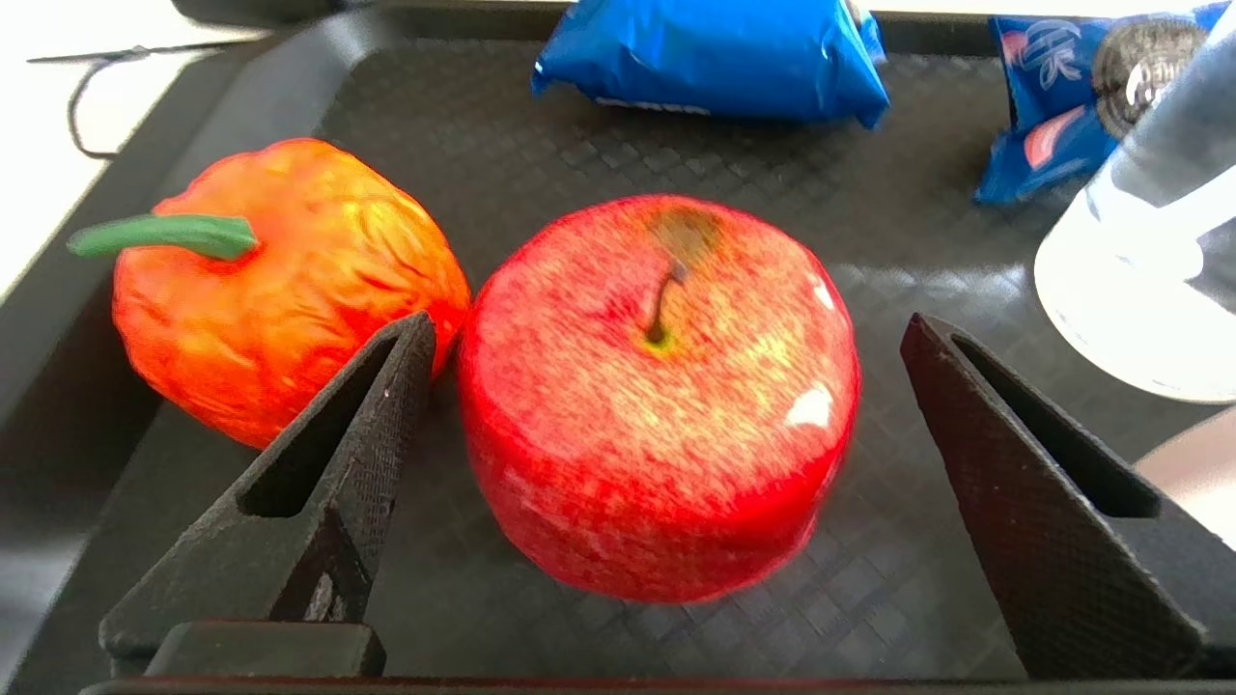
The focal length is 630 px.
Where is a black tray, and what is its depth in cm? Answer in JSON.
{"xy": [869, 240], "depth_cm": 20.3}
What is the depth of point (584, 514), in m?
0.100
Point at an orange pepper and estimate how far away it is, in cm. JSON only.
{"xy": [281, 290], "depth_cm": 14.0}
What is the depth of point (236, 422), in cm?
15.0
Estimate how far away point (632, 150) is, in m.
0.233
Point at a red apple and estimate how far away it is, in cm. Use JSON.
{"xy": [657, 396], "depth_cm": 10.1}
